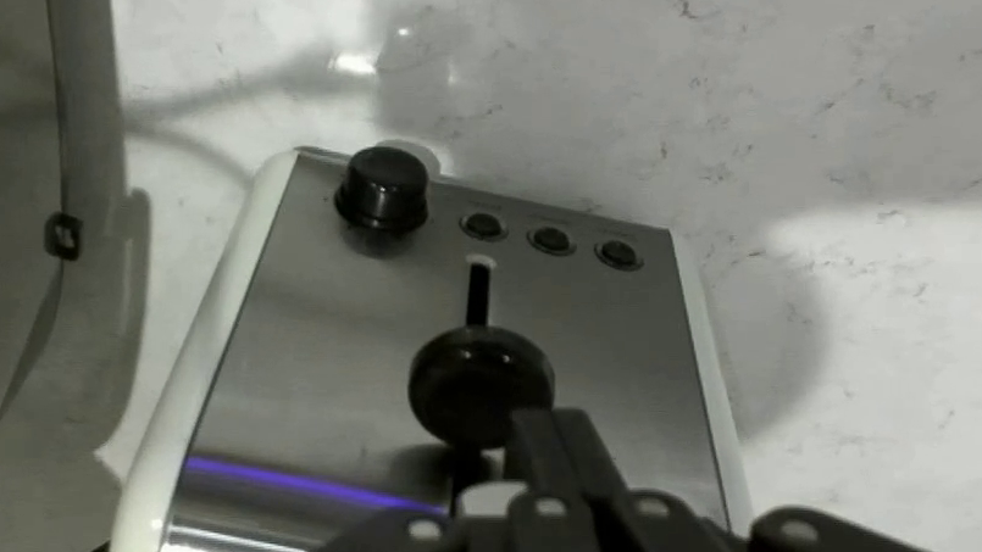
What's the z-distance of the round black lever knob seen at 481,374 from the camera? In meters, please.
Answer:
0.192 m.
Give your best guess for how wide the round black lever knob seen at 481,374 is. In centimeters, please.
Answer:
3.1 cm.
